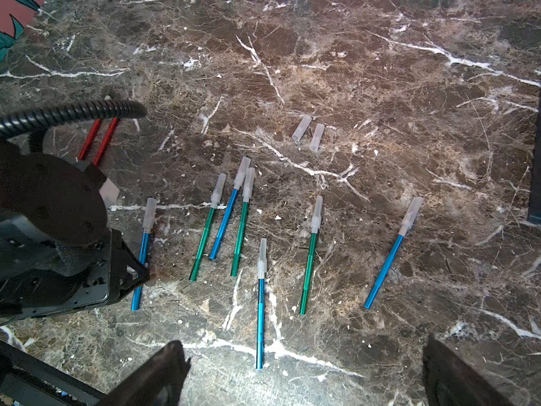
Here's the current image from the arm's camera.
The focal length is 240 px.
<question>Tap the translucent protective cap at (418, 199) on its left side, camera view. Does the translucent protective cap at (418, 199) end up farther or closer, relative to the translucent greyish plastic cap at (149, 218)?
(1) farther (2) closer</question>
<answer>(1) farther</answer>
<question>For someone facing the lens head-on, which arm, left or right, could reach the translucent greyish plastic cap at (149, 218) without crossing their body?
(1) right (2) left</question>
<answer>(1) right</answer>
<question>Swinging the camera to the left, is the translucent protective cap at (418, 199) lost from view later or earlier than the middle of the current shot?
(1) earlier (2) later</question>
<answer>(1) earlier</answer>
